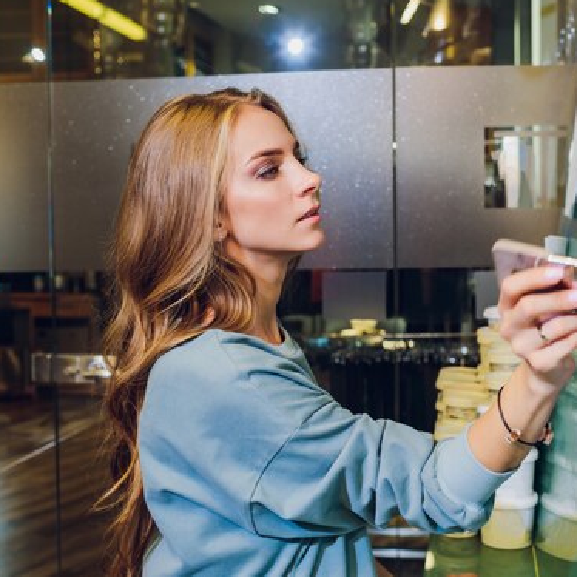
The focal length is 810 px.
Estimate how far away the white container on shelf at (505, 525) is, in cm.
179.9
